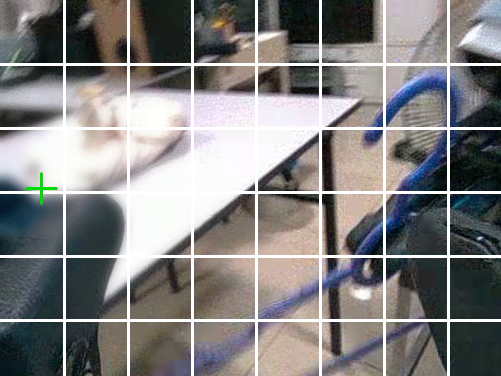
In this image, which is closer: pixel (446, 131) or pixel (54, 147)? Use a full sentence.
Between pixel (446, 131) and pixel (54, 147), the one more in the foreground is pixel (446, 131).

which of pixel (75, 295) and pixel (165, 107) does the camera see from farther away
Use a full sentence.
Between pixel (75, 295) and pixel (165, 107), the greater distance from the camera belongs to pixel (165, 107).

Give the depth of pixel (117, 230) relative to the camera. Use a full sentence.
The photo places pixel (117, 230) at a depth of 9.5 cm.

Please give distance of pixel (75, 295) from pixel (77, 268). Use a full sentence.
A straight line from pixel (75, 295) to pixel (77, 268) would be 0.4 cm long.

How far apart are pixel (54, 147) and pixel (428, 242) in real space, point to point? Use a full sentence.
The actual distance between pixel (54, 147) and pixel (428, 242) is close to 81.8 cm.

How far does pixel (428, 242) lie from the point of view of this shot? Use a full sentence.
In this image, the depth of pixel (428, 242) is roughly 9.3 cm.

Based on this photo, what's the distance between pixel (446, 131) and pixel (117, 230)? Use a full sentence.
The real-world distance between pixel (446, 131) and pixel (117, 230) is approximately 14.9 cm.

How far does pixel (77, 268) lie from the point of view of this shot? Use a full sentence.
From the viewpoint of this photo, pixel (77, 268) is 7.4 cm away.

